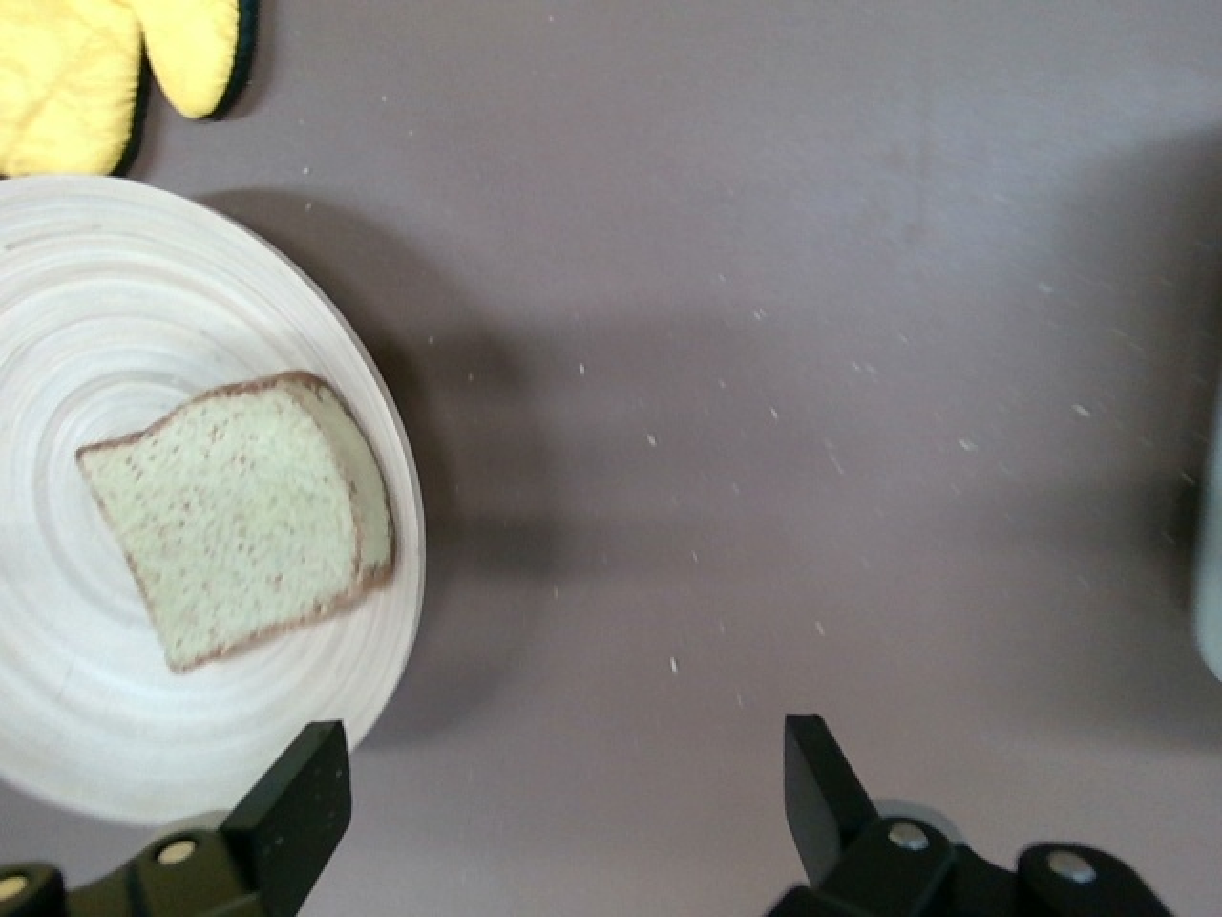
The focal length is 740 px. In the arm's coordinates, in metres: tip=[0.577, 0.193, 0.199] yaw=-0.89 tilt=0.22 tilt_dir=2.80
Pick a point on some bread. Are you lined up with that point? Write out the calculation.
Bread: pixel (243, 507)
Going straight down, the gripper lands at: (667, 491)
Error right in the image ≈ -0.176 m
Error up in the image ≈ 0.006 m, after correcting for the viewing angle (in raw pixels, the point is below the landing spot)
Image right, in the arm's axes = (cos(yaw), sin(yaw)) = (cos(-0.89), sin(-0.89)) = (0.629, -0.777)
Image up, in the arm's axes = (-sin(yaw), cos(yaw)) = (0.777, 0.629)
Move = error right × image right + error up × image up = -0.176 × (0.629, -0.777) + 0.006 × (0.777, 0.629) = (-0.106, 0.141) m
Goal = tip + move = (0.577, 0.193) + (-0.106, 0.141) = (0.471, 0.334) m
Distance to move = √((-0.106)² + 0.141²) = 0.176 m
Lined up (within 0.02 m)? 0.176 ≥ 0.02, so no
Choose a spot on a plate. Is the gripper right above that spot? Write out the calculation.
Plate: pixel (142, 300)
Going straight down, the gripper lands at: (667, 491)
Error right in the image ≈ -0.239 m
Error up in the image ≈ 0.093 m
Image right, in the arm's axes = (cos(yaw), sin(yaw)) = (cos(-0.89), sin(-0.89)) = (0.629, -0.777)
Image up, in the arm's axes = (-sin(yaw), cos(yaw)) = (0.777, 0.629)
Move = error right × image right + error up × image up = -0.239 × (0.629, -0.777) + 0.093 × (0.777, 0.629) = (-0.078, 0.244) m
Goal = tip + move = (0.577, 0.193) + (-0.078, 0.244) = (0.499, 0.437) m
Distance to move = √((-0.078)² + 0.244²) = 0.256 m
Lined up (within 0.02 m)? 0.256 ≥ 0.02, so no
